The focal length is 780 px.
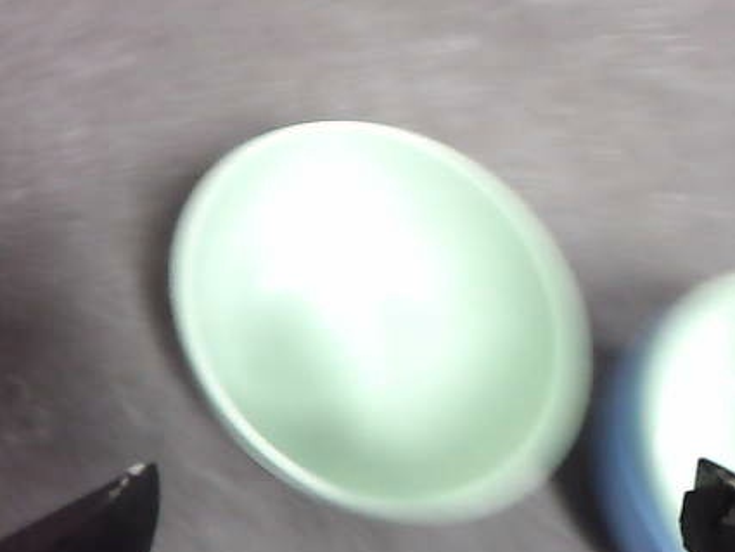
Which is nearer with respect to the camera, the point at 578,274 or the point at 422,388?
the point at 422,388

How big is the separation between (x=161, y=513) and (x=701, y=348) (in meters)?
0.219

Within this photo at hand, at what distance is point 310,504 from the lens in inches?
10.82

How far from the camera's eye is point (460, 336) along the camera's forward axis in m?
0.305

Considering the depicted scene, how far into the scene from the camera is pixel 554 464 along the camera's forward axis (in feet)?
1.041

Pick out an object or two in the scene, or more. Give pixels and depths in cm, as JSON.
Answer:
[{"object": "lone green bowl", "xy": [379, 312], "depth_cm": 31.1}]

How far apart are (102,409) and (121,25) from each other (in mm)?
169

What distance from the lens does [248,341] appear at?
11.07 inches

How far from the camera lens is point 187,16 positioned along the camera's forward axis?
0.362m

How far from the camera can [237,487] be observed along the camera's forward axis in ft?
0.884

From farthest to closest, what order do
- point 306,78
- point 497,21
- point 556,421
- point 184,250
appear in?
point 497,21
point 306,78
point 556,421
point 184,250

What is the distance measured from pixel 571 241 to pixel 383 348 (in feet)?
0.419

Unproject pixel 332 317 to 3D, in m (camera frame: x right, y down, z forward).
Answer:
(-0.013, 0.016, 0.304)

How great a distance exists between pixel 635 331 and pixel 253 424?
0.215 m

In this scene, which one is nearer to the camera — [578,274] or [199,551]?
[199,551]

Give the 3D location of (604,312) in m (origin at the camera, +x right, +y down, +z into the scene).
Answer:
(0.112, 0.017, 0.365)

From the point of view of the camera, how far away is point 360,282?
0.312 metres

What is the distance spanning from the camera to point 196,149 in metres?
0.330
